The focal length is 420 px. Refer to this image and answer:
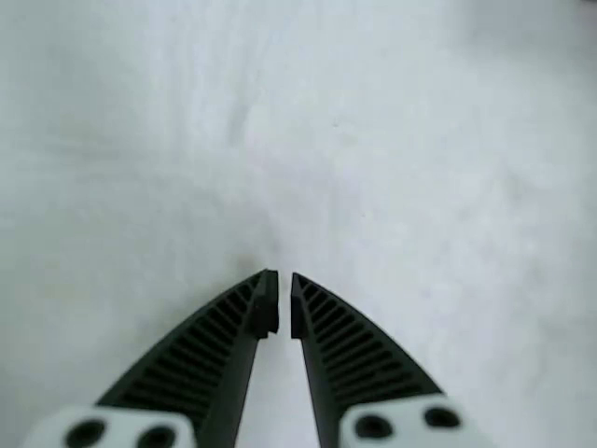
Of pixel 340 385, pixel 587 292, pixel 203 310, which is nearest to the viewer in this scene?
pixel 340 385

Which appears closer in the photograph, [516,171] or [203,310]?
[203,310]

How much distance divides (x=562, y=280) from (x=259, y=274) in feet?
0.314

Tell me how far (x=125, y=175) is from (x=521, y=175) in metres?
0.130

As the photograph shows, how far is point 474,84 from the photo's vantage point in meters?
0.137

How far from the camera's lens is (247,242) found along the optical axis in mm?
139

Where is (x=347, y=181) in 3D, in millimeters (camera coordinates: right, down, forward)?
(16, -14, 138)

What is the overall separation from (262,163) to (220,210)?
0.068ft

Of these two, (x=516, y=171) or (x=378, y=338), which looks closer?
(x=378, y=338)

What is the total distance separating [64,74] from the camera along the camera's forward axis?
0.470 ft

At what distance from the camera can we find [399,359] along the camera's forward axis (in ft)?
0.301

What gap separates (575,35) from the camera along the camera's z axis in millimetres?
135

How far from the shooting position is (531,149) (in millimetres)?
135

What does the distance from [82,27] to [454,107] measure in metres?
0.127

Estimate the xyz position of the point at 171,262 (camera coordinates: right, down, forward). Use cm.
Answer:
(-4.3, 1.3, 14.1)

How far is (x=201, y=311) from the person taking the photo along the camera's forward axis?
110mm

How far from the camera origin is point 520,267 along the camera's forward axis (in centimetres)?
13.5
